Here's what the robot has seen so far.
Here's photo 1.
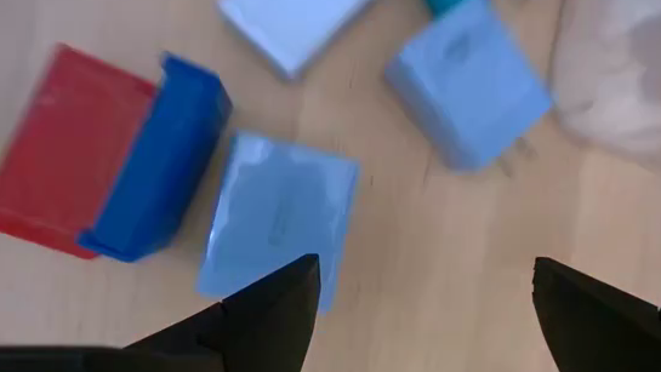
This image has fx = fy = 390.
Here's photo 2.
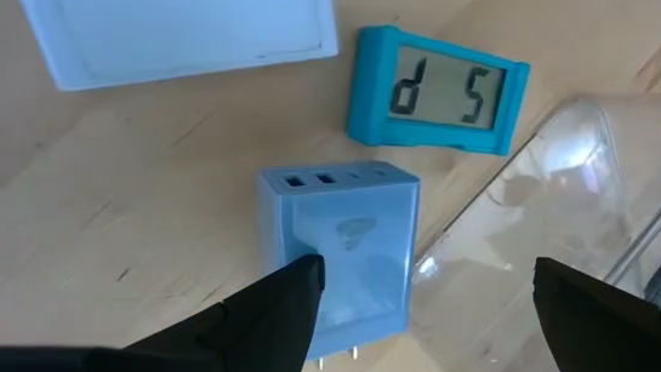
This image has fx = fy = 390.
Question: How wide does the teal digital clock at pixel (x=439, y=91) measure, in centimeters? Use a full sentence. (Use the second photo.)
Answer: Measured across, the teal digital clock at pixel (x=439, y=91) comes to 3.3cm.

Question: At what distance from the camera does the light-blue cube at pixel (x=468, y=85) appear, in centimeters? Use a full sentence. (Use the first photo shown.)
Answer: Seen from the camera, the light-blue cube at pixel (x=468, y=85) lies at a depth of 14.7cm.

